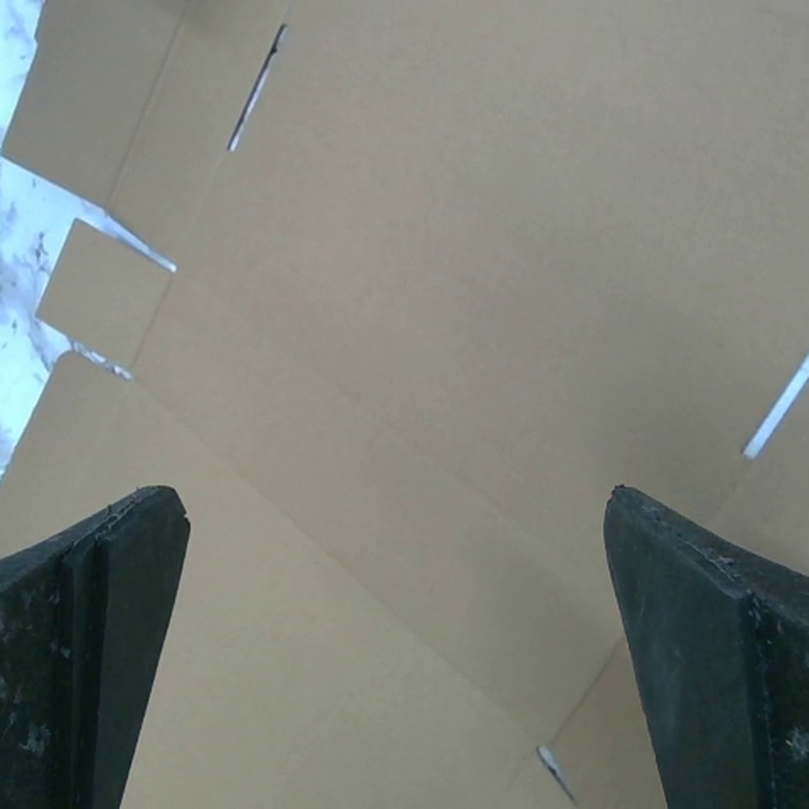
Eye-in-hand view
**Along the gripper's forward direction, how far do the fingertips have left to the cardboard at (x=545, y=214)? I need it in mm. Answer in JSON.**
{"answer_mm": 137}

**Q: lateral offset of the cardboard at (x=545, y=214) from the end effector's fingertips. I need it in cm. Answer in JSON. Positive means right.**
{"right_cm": 5.1}

